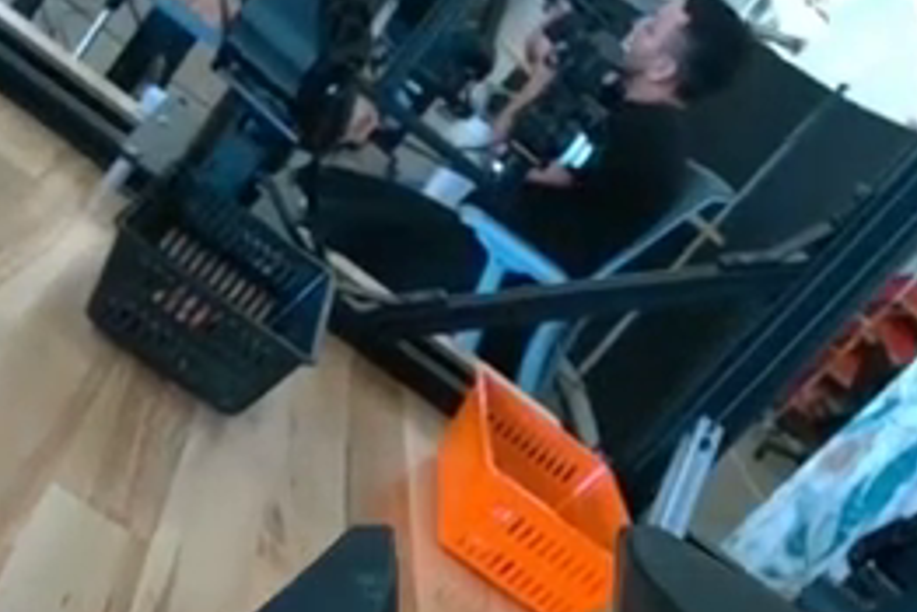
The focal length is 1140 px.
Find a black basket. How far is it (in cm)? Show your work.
Location: (211, 302)
Edges: (118, 235), (308, 361)
Size in pixels = sqrt((308 - 118)^2 + (361 - 235)^2) = 228 px
True size ≈ 10.4 cm
Depth = focal length * true size / size in pixels = 1140 * 10.4 / 228 = 52.0 cm
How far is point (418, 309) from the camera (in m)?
0.78
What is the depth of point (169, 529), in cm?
44.8
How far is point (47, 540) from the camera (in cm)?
39.3
